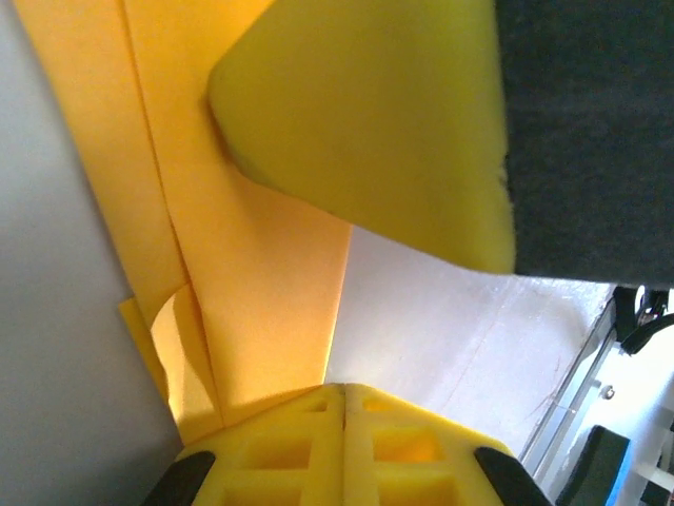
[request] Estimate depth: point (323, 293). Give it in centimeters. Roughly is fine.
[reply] 8 cm
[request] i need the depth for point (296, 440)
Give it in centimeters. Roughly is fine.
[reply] 7 cm
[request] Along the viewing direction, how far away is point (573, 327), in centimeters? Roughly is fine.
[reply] 20 cm
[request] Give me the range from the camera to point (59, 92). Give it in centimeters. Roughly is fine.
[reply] 5 cm
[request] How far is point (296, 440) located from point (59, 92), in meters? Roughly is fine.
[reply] 0.06 m
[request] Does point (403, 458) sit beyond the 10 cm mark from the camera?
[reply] no
